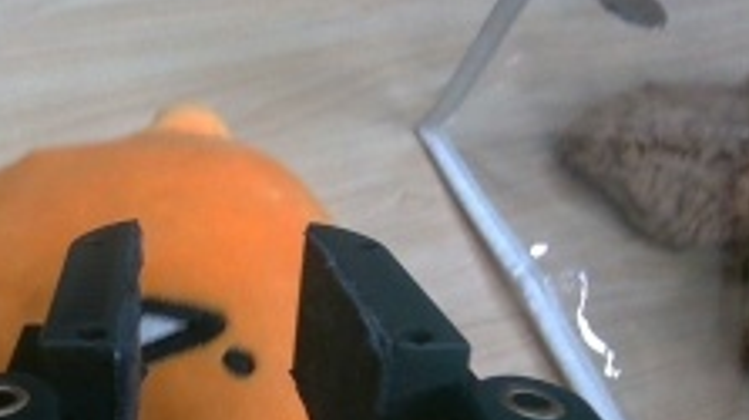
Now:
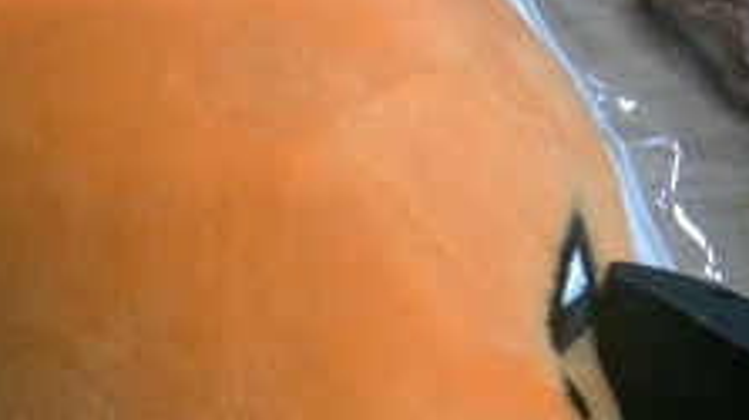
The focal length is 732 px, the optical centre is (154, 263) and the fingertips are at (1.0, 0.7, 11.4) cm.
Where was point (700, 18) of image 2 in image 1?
[600, 175]
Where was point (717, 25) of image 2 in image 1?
[612, 179]
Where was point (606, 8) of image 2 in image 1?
[532, 170]
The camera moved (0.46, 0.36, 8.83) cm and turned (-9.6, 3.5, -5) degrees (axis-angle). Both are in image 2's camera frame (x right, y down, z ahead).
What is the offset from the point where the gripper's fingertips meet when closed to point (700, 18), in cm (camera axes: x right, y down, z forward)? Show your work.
Match in image 1: (600, 175)
Lens distortion: small
Without the rotation = (600, 175) rotated by (9.6, -3.5, 5) degrees = (564, 90)
Parallax in x = 564 − 700 = -136 px
Pixels from centre = 564 − 154 = 410 px
Depth = (focal length × move right − pixels from centre × move ahead) ÷ parallax = (732 × 0.46 − 410 × 8.83) ÷ (-136) = (336.72 − 3620.3) ÷ (-136) = -3283.58 ÷ (-136) = 24.1 cm
Right of the camera ≈ 18.2 cm
Down from the camera ≈ -8.2 cm
Offset = (right, down, depth) − fingertips = (18.2, -8.2, 24.1) − (1.0, 0.7, 11.4) = (17.2, -8.9, 12.7) cm
Between the fingers? no
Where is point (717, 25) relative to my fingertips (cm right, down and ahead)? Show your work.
Match in image 1: (612, 179)
Lens distortion: small
Without the rotation = (612, 179) rotated by (9.6, -3.5, 5) degrees = (575, 95)
Parallax in x = 575 − 717 = -142 px
Pixels from centre = 575 − 154 = 421 px
Depth = (focal length × move right − pixels from centre × move ahead) ÷ parallax = (732 × 0.46 − 421 × 8.83) ÷ (-142) = (336.72 − 3717.43) ÷ (-142) = -3380.71 ÷ (-142) = 23.8 cm
Right of the camera ≈ 18.5 cm
Down from the camera ≈ -7.8 cm
Offset = (right, down, depth) − fingertips = (18.5, -7.8, 23.8) − (1.0, 0.7, 11.4) = (17.5, -8.5, 12.4) cm
Between the fingers? no
